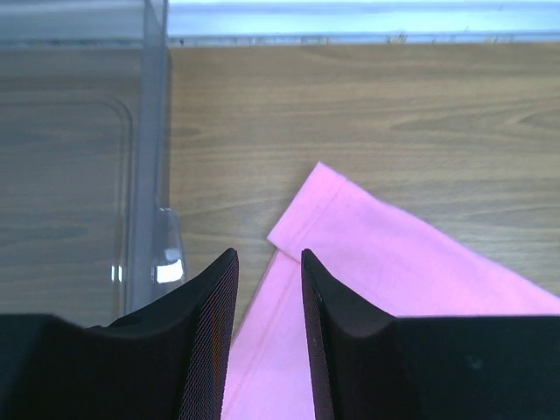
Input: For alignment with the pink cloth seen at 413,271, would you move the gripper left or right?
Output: right
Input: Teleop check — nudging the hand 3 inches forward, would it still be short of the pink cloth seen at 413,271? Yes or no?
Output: no
